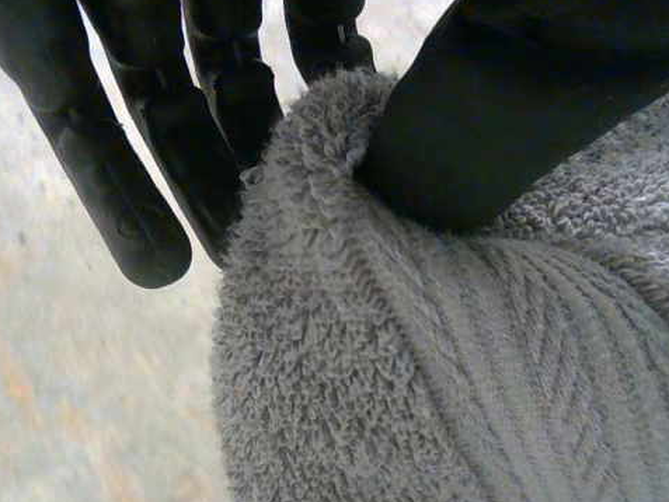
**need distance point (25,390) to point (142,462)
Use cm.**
14.6 centimetres

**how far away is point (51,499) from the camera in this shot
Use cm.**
51.1 centimetres

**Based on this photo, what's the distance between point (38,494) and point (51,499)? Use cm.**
1.4 centimetres

